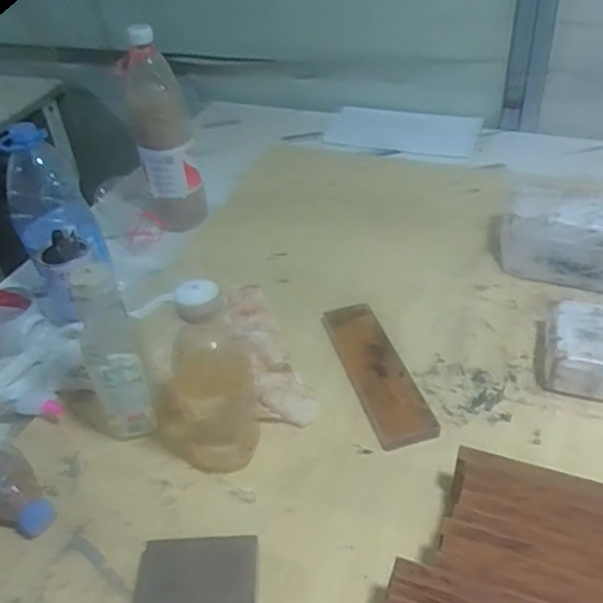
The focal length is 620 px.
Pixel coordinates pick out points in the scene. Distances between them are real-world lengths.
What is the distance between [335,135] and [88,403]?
0.741m

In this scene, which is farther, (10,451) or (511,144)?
(511,144)

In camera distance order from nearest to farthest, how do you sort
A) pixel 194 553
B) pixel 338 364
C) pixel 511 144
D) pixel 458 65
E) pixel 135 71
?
pixel 194 553, pixel 338 364, pixel 135 71, pixel 511 144, pixel 458 65

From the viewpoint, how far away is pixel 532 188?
2.611 feet

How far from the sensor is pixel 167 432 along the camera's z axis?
65.9 centimetres

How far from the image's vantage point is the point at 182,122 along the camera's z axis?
3.085ft

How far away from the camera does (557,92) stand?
44.86 inches

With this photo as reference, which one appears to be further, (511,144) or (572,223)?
(511,144)

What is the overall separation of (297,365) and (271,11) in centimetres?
99.8

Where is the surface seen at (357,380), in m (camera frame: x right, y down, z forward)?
(0.064, 0.090, 0.708)

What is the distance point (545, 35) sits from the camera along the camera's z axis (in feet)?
3.617

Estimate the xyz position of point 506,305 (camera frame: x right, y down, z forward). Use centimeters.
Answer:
(26.4, 0.5, 80.3)

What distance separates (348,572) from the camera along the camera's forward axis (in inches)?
21.66

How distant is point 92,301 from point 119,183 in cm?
51.0

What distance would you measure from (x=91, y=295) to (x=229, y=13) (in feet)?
3.503

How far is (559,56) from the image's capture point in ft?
3.646

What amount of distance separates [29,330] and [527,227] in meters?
0.648

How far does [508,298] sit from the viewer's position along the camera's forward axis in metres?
0.817

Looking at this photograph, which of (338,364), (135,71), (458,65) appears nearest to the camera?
(338,364)

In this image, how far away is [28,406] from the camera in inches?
29.56

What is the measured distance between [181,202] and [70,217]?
0.193m

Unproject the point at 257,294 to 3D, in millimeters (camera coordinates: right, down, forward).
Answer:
(-57, -9, 793)

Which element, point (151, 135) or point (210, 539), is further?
point (151, 135)
